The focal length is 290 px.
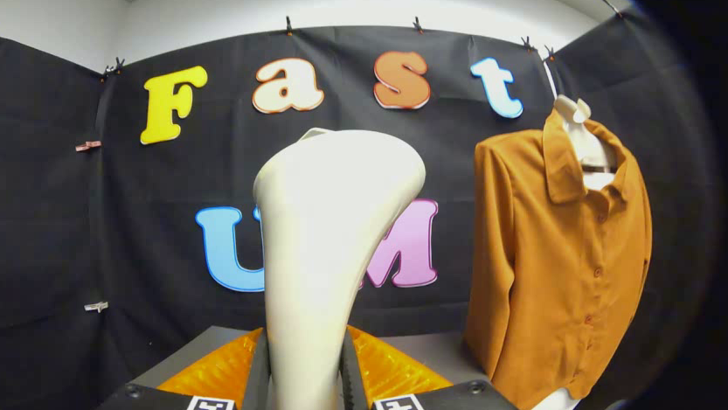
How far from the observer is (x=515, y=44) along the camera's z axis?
3.245 ft

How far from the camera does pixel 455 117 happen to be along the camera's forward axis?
919mm

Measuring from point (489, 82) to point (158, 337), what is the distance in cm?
172.0

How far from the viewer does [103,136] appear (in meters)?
0.755

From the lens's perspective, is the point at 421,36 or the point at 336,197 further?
the point at 421,36

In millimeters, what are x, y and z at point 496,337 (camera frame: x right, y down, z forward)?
(203, 211, 340)

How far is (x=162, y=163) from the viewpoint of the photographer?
79.7cm

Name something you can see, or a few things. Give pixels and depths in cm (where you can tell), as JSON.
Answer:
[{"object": "orange shirt", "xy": [558, 266]}, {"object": "white hanger form", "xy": [581, 131]}, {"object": "garment steamer", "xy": [323, 274], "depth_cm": 11.6}]

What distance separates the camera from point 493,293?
0.356 meters

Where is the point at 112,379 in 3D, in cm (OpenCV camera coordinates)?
(-98.3, 86.4, 59.7)

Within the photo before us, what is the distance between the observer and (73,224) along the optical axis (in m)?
0.629

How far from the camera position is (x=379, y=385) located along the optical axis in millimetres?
81

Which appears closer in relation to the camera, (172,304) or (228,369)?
(228,369)

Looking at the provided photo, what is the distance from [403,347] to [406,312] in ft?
1.382

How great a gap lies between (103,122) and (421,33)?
4.473 ft

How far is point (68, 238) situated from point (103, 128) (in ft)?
1.764

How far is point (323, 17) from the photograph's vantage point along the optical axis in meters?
0.913
